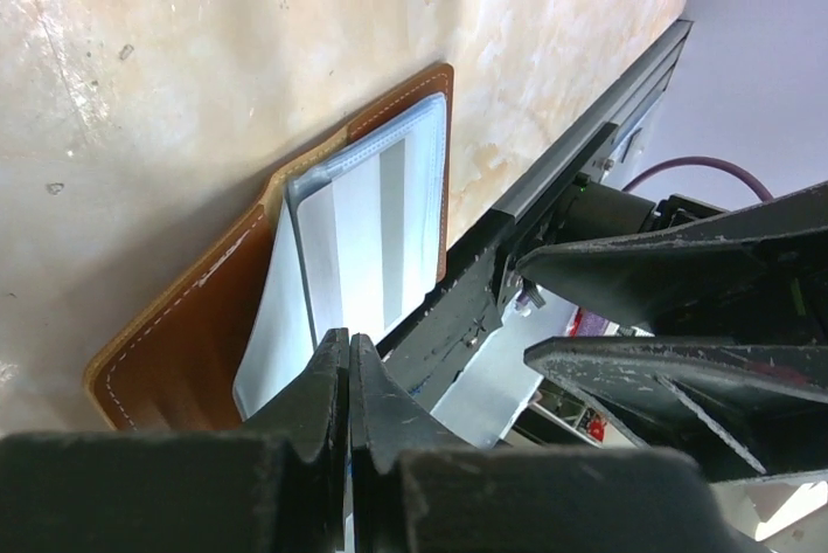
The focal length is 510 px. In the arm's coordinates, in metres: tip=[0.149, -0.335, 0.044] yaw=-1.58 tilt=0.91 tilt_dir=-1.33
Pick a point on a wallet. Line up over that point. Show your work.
Wallet: pixel (161, 371)
Where the gripper would land: (292, 314)
Gap right in the image ≈ -0.044 m
Gap up in the image ≈ 0.009 m (measured parallel to the ground, though from here the point appears below the landing spot)
Image right, in the arm's axes = (cos(yaw), sin(yaw)) = (cos(-1.58), sin(-1.58)) = (-0.009, -1.000)
Image up, in the arm's axes = (-sin(yaw), cos(yaw)) = (1.000, -0.009)
Move = gap right × image right + gap up × image up = -0.044 × (-0.009, -1.000) + 0.009 × (1.000, -0.009) = (0.009, 0.044) m
New position = tip + move = (0.149, -0.335) + (0.009, 0.044) = (0.158, -0.291) m
Distance to move = √(0.009² + 0.044²) = 0.045 m
Lined up before the move (within 0.02 m)? 0.045 ≥ 0.02, so no
